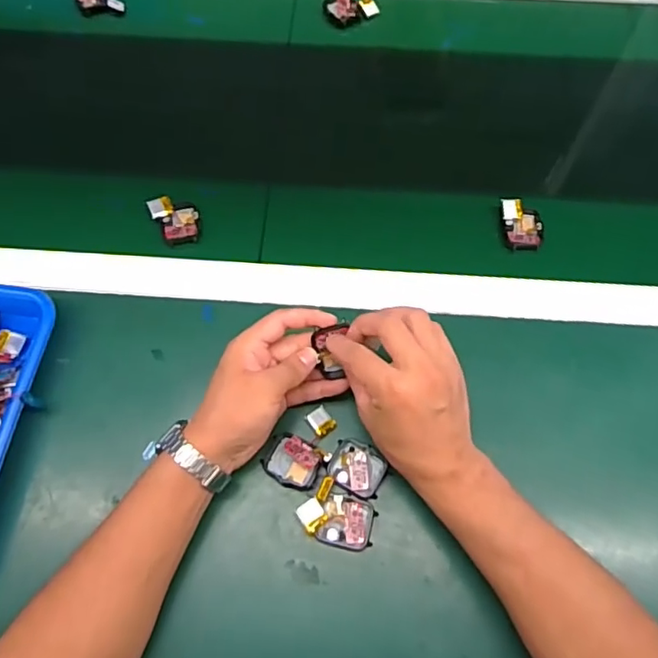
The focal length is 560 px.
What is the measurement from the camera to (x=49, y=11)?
0.67 meters

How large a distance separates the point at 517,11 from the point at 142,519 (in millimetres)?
688

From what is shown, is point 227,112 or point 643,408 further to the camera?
point 227,112

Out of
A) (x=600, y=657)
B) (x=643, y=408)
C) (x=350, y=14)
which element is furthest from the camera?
(x=350, y=14)

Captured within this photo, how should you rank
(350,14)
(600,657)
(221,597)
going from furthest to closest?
(350,14) → (221,597) → (600,657)

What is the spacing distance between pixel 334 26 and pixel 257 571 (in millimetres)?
597

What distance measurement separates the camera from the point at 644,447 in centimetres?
46.0

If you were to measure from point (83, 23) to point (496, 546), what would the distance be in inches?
27.69

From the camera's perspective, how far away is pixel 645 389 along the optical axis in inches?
18.73

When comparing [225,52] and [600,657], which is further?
[225,52]

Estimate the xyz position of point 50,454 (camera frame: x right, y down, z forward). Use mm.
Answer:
(-232, 104, 468)

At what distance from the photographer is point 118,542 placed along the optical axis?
15.07 inches

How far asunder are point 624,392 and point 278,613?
0.33m

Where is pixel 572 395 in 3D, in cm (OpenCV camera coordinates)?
(20.7, 5.6, 48.0)

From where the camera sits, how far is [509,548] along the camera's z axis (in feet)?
1.23

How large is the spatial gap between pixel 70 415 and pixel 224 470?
15.7cm

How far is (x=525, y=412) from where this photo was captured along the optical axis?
0.48m

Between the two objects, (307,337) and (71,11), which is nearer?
(307,337)

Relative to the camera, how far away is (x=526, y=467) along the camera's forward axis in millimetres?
464

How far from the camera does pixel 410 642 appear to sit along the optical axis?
41.2 centimetres

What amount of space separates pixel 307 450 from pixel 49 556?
0.21 m

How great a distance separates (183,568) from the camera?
0.42 m

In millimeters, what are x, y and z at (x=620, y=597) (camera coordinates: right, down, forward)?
(185, 170, 357)
